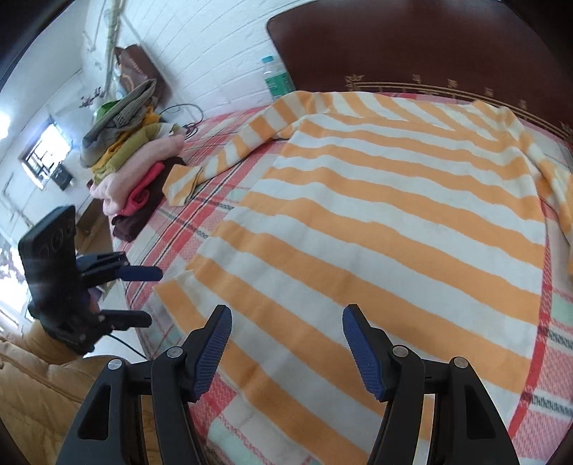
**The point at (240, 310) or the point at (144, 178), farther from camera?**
the point at (144, 178)

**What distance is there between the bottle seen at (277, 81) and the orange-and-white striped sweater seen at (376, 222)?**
516 millimeters

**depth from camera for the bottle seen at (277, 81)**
453 millimeters

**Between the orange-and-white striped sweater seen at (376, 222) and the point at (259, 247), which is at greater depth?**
the point at (259, 247)

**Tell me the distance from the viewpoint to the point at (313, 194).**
223 millimeters

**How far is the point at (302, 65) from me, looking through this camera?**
404 millimeters

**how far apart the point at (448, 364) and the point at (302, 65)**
615 millimeters

